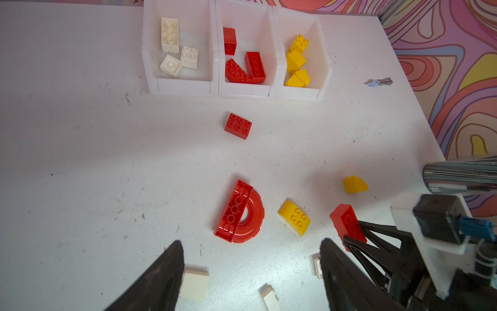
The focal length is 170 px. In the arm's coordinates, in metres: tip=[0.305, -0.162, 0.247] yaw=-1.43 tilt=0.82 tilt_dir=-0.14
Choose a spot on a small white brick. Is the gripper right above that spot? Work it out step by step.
Small white brick: at (171, 65)
Spot straight below the gripper: (212, 225)
Error right in the picture ≈ -0.099 m
Error up in the picture ≈ 0.283 m
Picture right, in the arm's axes = (cos(yaw), sin(yaw)) = (cos(-1.43), sin(-1.43)) = (0.140, -0.990)
Picture up, in the arm's axes = (-sin(yaw), cos(yaw)) = (0.990, 0.140)
Move = error right × picture right + error up × picture up = -0.099 × (0.140, -0.990) + 0.283 × (0.990, 0.140) = (0.266, 0.138) m
Target = tip + move = (0.305, -0.162) + (0.266, 0.138) = (0.571, -0.024) m
Distance to move = √(0.266² + 0.138²) = 0.300 m
Lined up (within 0.02 m)? 0.300 ≥ 0.02, so no
